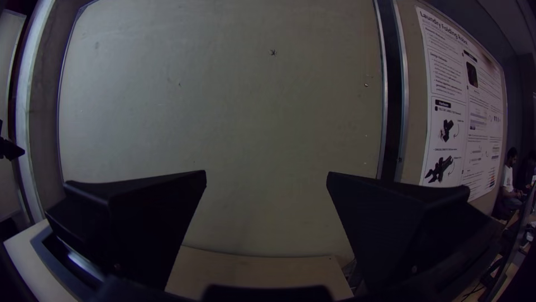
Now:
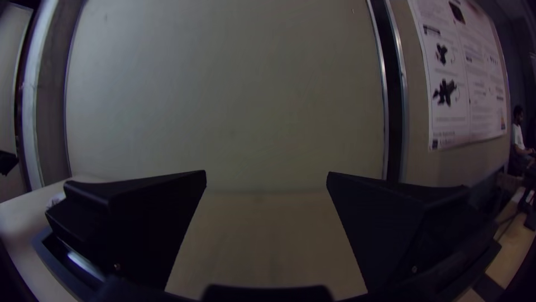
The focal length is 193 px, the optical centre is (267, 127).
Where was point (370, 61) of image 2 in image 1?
[371, 145]
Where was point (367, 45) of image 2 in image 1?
[373, 126]
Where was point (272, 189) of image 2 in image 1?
[258, 252]
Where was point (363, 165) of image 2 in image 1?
[342, 238]
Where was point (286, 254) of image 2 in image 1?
out of view
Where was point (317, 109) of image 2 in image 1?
[308, 193]
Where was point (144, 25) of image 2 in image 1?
[134, 68]
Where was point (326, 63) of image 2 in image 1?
[326, 148]
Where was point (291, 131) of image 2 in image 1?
[281, 210]
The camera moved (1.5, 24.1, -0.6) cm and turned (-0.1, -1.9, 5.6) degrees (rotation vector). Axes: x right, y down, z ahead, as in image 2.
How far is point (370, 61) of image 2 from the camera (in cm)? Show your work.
Same point in image 1: (371, 145)
Lens distortion: too large to triangulate
Depth ≈ 54.3 cm
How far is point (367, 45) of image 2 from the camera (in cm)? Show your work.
Same point in image 1: (373, 126)
Lens distortion: too large to triangulate
Depth ≈ 54.0 cm
